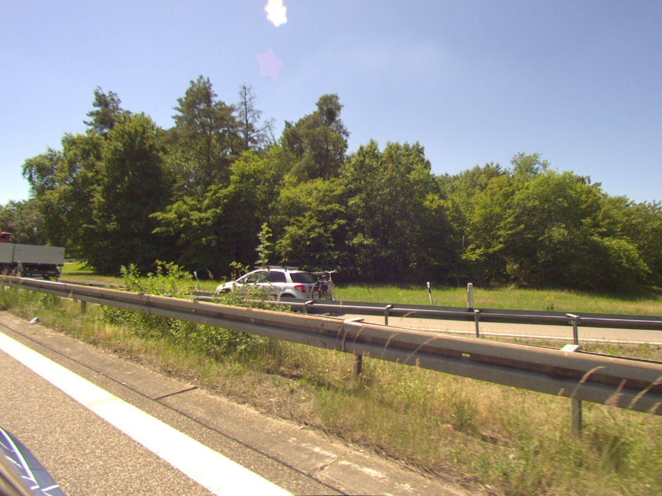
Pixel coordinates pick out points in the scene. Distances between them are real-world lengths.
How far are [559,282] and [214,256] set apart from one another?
2964 centimetres

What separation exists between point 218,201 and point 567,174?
29.8 meters

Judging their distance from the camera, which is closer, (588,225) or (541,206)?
(541,206)

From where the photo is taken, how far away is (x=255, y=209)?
38.7m

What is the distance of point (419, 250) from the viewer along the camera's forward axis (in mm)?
34826

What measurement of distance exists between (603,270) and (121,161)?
42.3 meters

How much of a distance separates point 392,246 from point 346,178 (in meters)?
7.18

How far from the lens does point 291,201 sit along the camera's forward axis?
34233 millimetres

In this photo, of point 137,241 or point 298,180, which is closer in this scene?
point 137,241

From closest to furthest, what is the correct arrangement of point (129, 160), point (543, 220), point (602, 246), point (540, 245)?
1. point (602, 246)
2. point (543, 220)
3. point (129, 160)
4. point (540, 245)

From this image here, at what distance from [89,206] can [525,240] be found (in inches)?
1583

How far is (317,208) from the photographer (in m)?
36.4

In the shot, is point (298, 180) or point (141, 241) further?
point (298, 180)

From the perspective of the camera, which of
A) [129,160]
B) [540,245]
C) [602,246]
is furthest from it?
[540,245]

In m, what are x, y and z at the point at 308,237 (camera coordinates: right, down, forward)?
(-1.78, -0.79, 33.08)

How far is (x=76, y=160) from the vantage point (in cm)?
4020

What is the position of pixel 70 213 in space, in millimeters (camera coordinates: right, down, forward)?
(-24938, -3236, 40459)

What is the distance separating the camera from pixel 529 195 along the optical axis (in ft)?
113

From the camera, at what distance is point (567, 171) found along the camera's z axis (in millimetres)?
33663

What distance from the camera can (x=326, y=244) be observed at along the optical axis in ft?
110

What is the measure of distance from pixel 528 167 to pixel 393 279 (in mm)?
27696

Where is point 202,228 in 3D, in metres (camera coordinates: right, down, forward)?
(-10.86, -1.57, 35.22)

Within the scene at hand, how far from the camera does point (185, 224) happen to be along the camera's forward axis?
113ft
